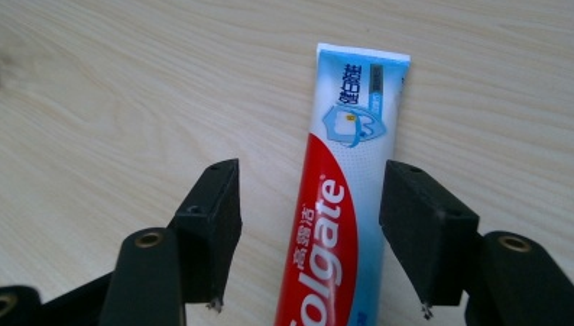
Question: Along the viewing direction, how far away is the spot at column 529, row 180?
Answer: Somewhere near 161mm.

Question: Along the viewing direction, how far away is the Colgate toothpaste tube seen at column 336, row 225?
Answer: Somewhere near 135mm.

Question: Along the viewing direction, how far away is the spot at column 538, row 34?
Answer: Somewhere near 207mm.

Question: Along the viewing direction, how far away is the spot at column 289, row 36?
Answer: Somewhere near 230mm.

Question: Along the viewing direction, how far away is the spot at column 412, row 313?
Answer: Somewhere near 137mm.

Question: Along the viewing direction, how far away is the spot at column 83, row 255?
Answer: Somewhere near 165mm.

